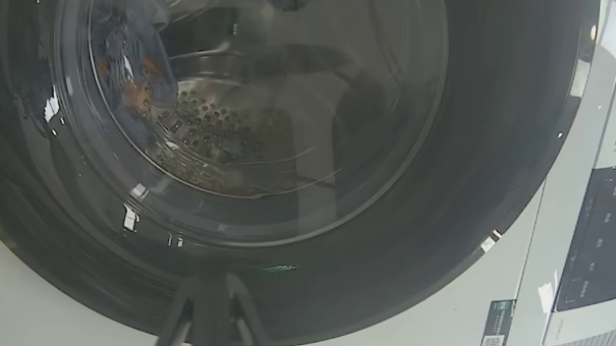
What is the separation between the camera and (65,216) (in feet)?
1.29

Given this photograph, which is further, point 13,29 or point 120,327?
point 120,327

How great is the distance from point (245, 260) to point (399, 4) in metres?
0.24

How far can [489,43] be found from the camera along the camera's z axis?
375 millimetres

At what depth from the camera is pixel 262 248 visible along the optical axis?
0.43 m

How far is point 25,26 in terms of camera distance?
346 millimetres

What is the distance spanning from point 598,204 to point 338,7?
0.918 ft

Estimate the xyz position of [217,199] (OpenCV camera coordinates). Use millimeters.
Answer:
(-80, 25, 441)

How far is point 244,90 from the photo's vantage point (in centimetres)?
41.2

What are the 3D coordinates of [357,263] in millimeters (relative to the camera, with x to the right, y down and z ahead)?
(43, 78, 424)

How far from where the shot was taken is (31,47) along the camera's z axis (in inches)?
13.90

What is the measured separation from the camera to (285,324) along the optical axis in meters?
0.42

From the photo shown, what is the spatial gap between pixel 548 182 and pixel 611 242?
0.328 ft

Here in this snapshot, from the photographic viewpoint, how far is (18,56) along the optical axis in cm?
35.0

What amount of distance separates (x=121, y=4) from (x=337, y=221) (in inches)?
9.69

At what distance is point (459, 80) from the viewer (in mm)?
393

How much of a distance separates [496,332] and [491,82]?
26.0cm

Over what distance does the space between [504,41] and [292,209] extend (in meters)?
0.20

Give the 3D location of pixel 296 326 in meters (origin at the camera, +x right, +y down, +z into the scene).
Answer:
(-0.008, 0.134, 0.423)
